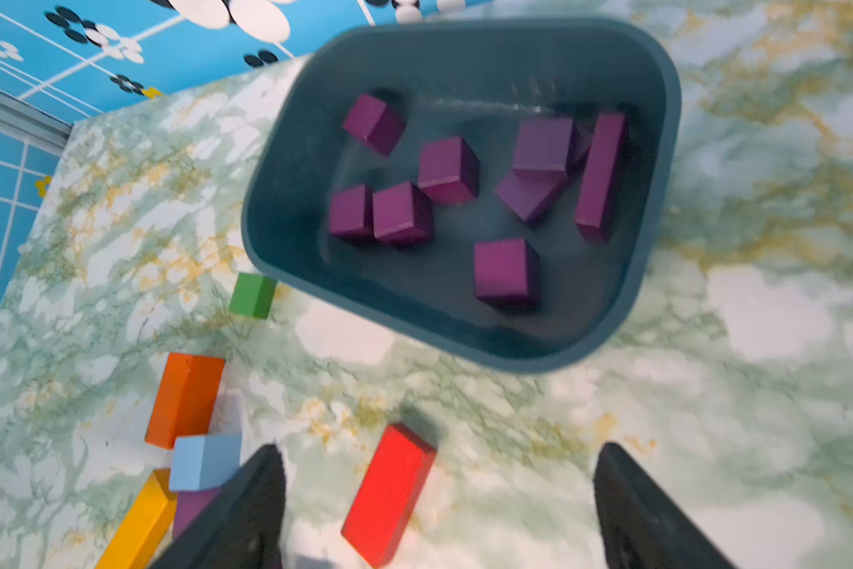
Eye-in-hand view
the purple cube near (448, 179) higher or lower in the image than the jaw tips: Higher
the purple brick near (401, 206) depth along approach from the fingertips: 18 centimeters
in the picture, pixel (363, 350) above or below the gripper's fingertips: Above
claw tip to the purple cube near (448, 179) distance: 18 centimeters
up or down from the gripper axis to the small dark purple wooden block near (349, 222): Down
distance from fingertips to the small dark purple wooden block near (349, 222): 20 centimeters
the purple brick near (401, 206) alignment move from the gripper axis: Left by 2 centimeters, down by 2 centimeters
